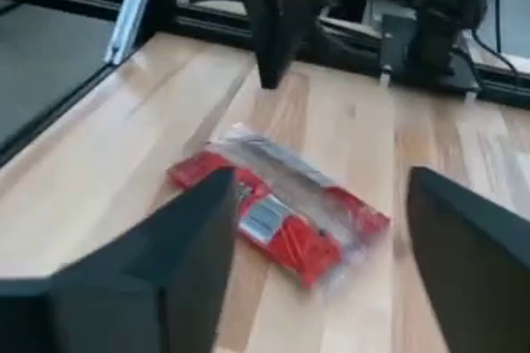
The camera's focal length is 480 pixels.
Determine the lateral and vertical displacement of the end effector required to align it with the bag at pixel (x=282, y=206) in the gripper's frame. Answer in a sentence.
Go 0.8 cm left and 14.7 cm down.
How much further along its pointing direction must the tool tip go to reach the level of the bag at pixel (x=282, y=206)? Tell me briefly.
Close to 22.7 cm.
